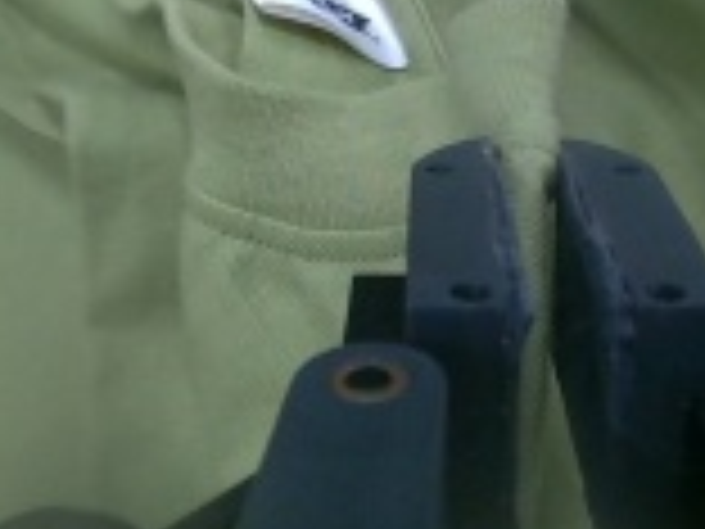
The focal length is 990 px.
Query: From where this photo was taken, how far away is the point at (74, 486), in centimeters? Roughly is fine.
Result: Around 18 cm.
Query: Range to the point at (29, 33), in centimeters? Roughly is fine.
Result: Around 23 cm.
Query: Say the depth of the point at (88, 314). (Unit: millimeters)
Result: Around 198 mm.
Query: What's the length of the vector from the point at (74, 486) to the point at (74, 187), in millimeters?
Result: Around 62 mm.
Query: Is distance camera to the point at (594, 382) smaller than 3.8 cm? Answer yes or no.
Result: No.
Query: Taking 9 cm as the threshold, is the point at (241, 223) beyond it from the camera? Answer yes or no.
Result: Yes.
